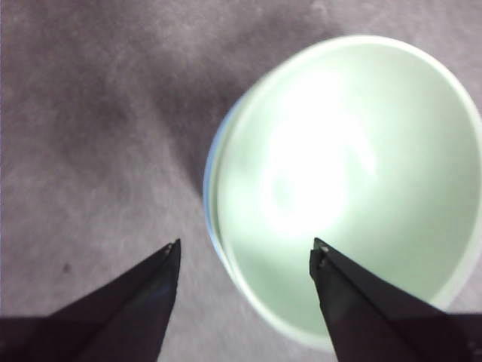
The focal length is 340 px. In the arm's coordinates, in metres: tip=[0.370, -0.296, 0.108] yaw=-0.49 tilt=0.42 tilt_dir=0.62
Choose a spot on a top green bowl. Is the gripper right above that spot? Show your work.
Top green bowl: pixel (354, 173)
Going straight down, the gripper lands at: (231, 236)
Offset right in the picture: about 0.093 m
Offset up in the picture: about 0.032 m
Picture right, in the arm's axes = (cos(yaw), sin(yaw)) = (cos(-0.49), sin(-0.49)) = (0.882, -0.471)
Picture up, in the arm's axes = (-sin(yaw), cos(yaw)) = (0.471, 0.882)
Move = offset right * picture right + offset up * picture up = 0.093 * (0.882, -0.471) + 0.032 * (0.471, 0.882) = (0.097, -0.016) m
New position = tip + move = (0.370, -0.296) + (0.097, -0.016) = (0.467, -0.312) m
Length of the move = sqrt(0.097^2 + (-0.016)^2) = 0.098 m
Lined up (within 0.02 m)? 0.098 >= 0.02, so no
